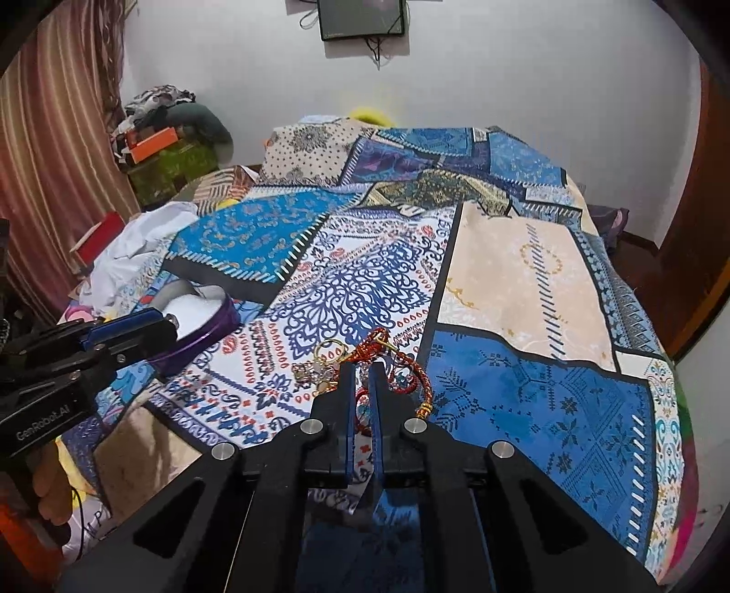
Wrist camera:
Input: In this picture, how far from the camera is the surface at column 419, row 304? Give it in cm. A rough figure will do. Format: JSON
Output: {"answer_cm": 20}
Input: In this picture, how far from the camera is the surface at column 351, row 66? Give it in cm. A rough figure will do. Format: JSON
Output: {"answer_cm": 104}
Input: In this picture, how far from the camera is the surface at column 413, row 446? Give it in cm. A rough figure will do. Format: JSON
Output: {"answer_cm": 7}
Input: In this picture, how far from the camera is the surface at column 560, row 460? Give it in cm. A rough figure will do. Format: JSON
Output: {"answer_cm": 11}
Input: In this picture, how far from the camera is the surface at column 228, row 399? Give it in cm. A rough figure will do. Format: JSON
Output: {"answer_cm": 15}
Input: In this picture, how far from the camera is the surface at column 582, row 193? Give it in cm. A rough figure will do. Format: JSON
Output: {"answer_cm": 116}
